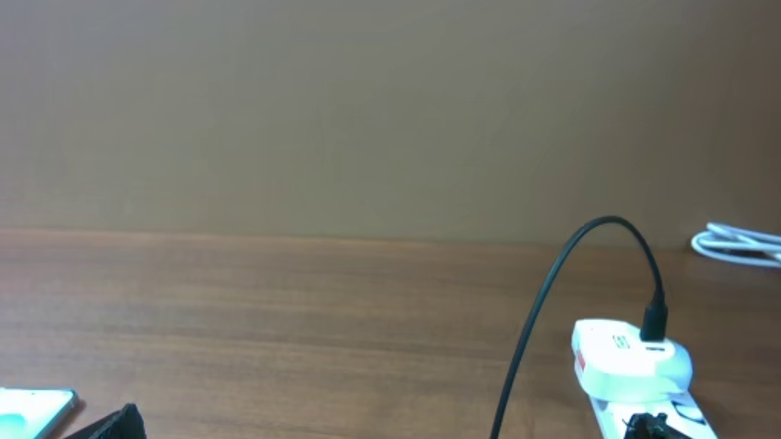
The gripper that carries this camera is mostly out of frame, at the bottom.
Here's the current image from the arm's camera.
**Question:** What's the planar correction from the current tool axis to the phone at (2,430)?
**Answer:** Left by 26.3 cm; down by 17.8 cm

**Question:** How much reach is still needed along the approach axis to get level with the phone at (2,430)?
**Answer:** 18.3 cm

